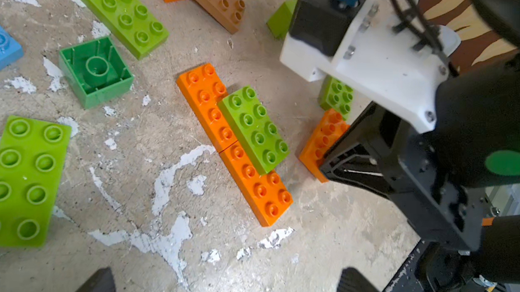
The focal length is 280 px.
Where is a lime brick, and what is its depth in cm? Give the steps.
Location: (253, 128)
Endpoints: (233, 93), (276, 165)
Apparent size = sqrt((276 - 233)**2 + (165 - 93)**2) = 84 px
Real size ~ 6.2 cm
Depth = focal length * real size / apparent size = 280 * 6.2 / 84 = 20.7 cm
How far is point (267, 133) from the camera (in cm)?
22.2
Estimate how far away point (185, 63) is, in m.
0.23
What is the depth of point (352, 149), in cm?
19.3
